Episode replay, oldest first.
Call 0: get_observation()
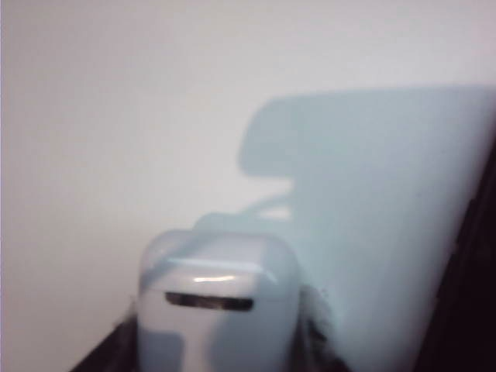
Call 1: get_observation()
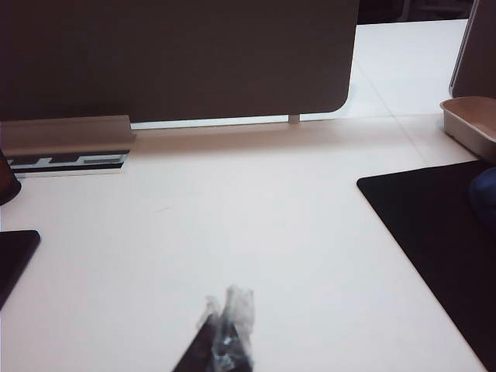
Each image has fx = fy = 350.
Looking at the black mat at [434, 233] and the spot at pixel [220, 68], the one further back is the spot at pixel [220, 68].
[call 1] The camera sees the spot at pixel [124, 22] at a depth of 59 cm.
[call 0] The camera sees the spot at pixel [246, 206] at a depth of 12 cm.
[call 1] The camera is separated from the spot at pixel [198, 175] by 60 cm.
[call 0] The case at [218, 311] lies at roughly 9 cm from the camera.
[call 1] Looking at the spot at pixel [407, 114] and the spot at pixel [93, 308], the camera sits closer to the spot at pixel [93, 308].
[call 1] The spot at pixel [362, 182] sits 55 cm from the camera.
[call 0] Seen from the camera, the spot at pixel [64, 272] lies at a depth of 14 cm.
